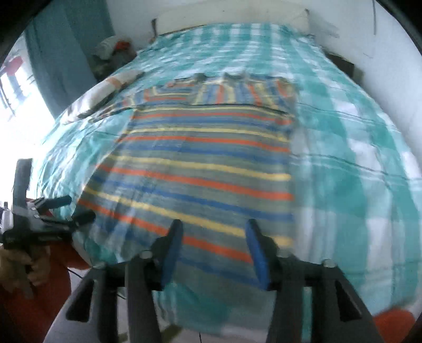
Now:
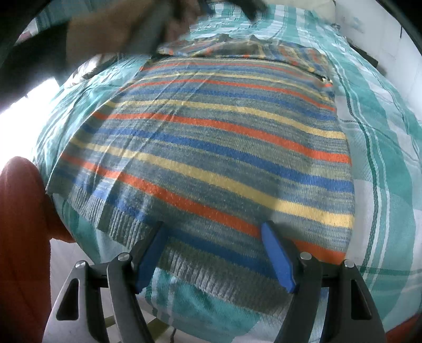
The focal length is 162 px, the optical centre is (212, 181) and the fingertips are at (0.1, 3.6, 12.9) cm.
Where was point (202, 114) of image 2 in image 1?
[183, 173]
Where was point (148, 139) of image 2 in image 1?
[148, 194]
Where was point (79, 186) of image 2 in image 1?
[99, 226]
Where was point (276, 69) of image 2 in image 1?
[242, 115]
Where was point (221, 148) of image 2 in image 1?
[197, 200]
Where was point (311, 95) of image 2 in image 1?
[267, 140]
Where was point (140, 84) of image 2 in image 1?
[133, 137]
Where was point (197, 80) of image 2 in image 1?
[178, 137]
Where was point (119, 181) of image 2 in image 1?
[132, 224]
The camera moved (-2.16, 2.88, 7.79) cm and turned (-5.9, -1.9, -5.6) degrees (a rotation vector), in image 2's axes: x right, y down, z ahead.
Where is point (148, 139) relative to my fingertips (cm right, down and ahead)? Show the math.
In image 1: (148, 194)
Lens distortion: too large to triangulate
Estimated depth ≈ 15.5 cm
Right of the camera ≈ -6.6 cm
Down from the camera ≈ -4.3 cm
From the fingertips = (right, down, depth) - fingertips = (-6.6, -4.3, 15.5) - (0.1, 3.6, 12.9) = (-6.7, -7.9, 2.6) cm
Is that point where the fingertips would close? no
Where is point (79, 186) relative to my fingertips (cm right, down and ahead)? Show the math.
In image 1: (99, 226)
Lens distortion: too large to triangulate
Estimated depth ≈ 14.9 cm
Right of the camera ≈ -16.1 cm
Down from the camera ≈ 0.6 cm
From the fingertips = (right, down, depth) - fingertips = (-16.1, 0.6, 14.9) - (0.1, 3.6, 12.9) = (-16.2, -3.0, 2.0) cm
Is that point where the fingertips would close? no
